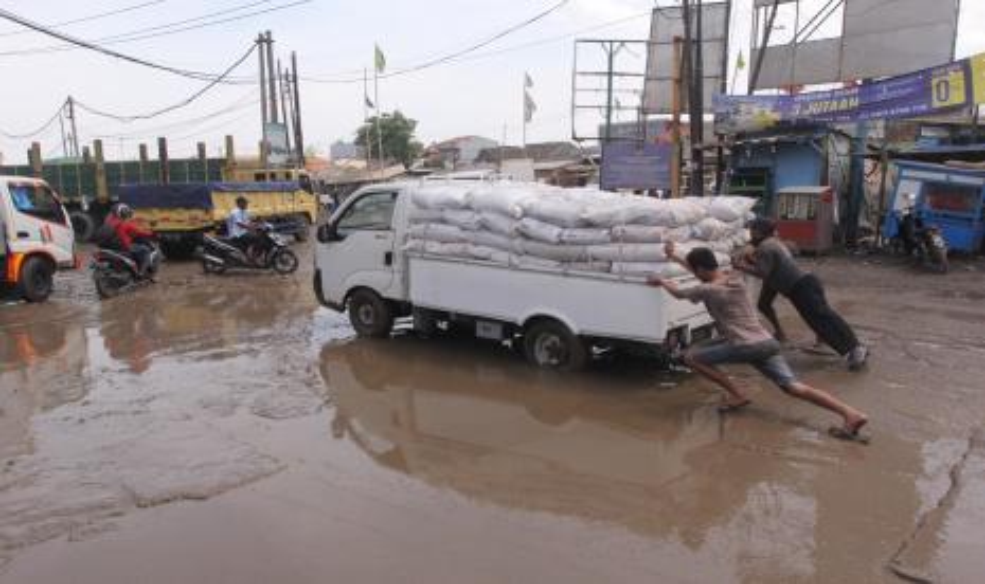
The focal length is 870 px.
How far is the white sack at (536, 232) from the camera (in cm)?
751.6
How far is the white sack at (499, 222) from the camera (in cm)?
783.8
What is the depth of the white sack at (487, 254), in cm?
796.9
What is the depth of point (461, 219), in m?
8.156
